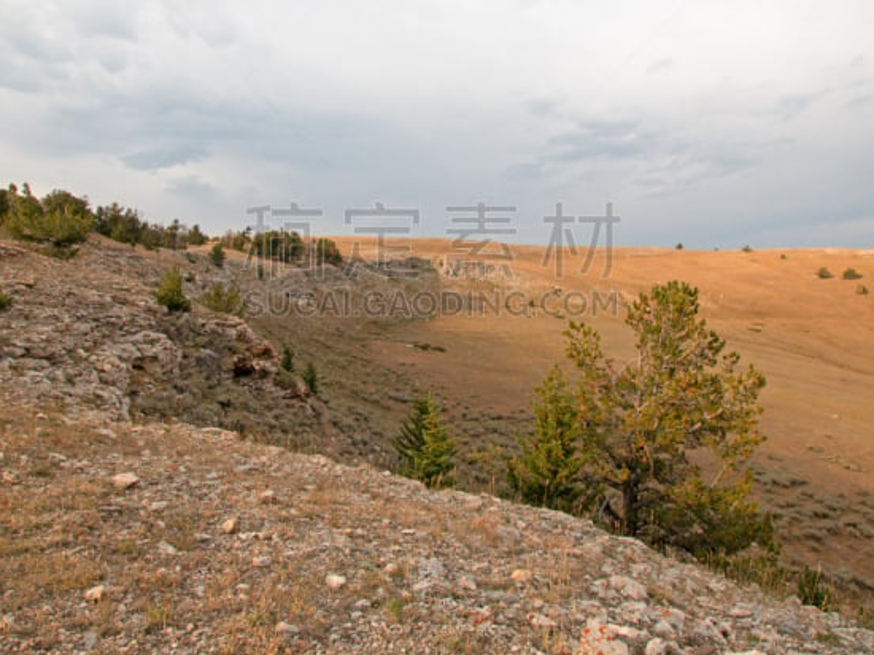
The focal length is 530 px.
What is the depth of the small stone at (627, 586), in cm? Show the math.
Edges: (607, 579), (648, 595)
Real size ≈ 38.7 cm
Size in the image = √((648 - 607)² + (595 - 579)²) = 44 px
Depth = focal length × real size / size in the image = 530 × 38.7 / 44 = 466.2 cm
